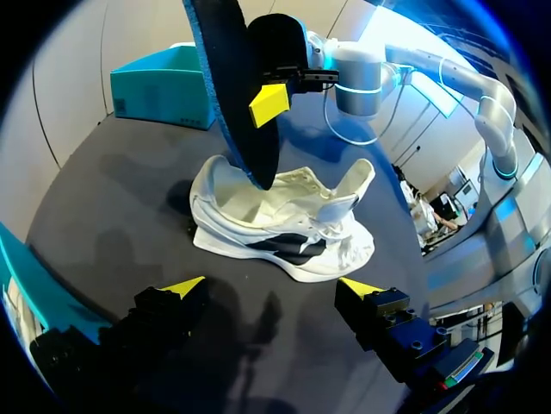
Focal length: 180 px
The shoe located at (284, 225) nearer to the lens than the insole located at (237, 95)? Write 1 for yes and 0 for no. 0
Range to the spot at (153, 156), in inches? 11.2 in
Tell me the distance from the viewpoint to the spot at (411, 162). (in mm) 1953 mm
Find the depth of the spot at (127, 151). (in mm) 270 mm
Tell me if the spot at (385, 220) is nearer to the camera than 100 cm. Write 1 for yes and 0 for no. 1
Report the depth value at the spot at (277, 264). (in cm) 25.9 cm
